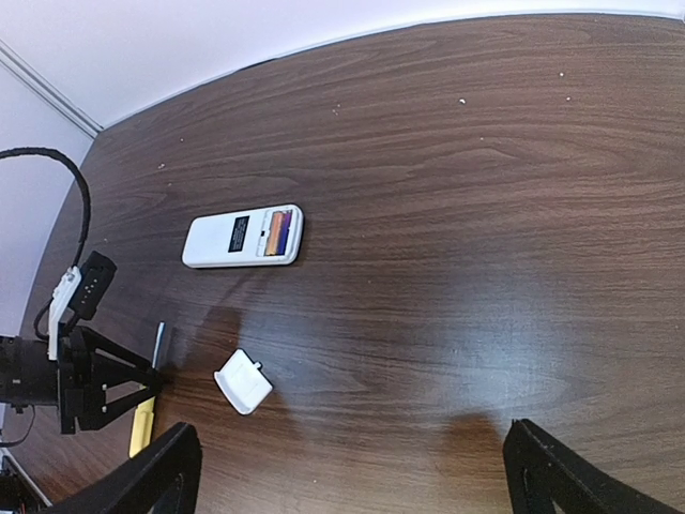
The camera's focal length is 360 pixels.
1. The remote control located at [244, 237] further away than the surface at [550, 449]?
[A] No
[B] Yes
[B]
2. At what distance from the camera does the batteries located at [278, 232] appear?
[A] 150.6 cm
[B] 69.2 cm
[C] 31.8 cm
[C]
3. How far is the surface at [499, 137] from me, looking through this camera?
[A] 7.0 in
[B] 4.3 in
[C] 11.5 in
[C]
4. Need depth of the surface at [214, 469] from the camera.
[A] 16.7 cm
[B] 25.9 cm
[B]
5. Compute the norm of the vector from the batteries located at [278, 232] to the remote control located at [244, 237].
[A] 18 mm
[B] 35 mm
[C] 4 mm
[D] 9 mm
[B]
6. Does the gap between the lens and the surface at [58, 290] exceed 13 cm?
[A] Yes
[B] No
[A]
